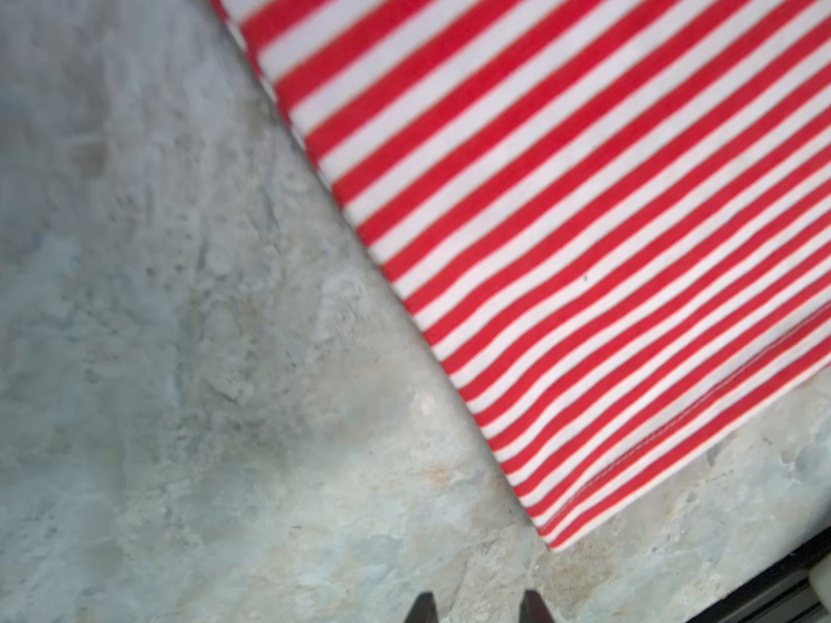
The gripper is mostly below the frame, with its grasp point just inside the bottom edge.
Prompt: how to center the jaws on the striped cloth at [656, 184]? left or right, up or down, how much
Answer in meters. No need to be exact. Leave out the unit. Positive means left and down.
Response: -0.05, -0.08

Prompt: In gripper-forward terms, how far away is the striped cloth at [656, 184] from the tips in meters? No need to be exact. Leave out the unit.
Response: 0.06

